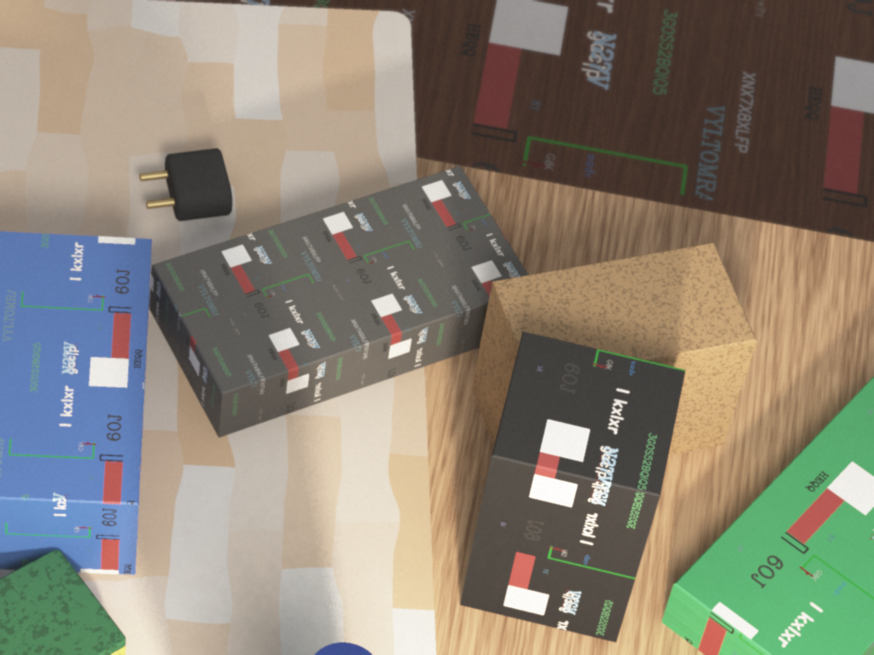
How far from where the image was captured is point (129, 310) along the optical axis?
1.448 m

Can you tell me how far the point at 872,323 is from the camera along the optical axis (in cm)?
157.4

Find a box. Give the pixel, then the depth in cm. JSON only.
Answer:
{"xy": [572, 486], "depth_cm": 134.4}

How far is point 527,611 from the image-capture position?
1.433 meters

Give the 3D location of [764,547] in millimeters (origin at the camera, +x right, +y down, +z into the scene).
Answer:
(159, 107, 1437)

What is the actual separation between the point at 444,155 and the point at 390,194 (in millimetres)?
1118

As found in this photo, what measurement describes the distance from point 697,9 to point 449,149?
30.5 cm

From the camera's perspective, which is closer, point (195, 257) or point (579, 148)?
point (195, 257)

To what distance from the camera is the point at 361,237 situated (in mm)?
1521

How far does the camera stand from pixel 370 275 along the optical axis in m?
1.507

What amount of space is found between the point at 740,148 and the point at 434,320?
1244 mm

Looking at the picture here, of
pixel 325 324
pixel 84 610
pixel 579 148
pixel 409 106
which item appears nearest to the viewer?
pixel 84 610

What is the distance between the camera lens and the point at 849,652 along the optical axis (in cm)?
140.6

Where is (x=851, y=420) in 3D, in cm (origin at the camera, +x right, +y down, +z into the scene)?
(20.8, 4.6, 148.8)

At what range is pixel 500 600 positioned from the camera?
1.431 m

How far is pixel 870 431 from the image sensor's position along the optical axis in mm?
1485

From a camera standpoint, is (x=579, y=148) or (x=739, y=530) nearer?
(x=739, y=530)

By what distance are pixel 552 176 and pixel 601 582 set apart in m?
1.279
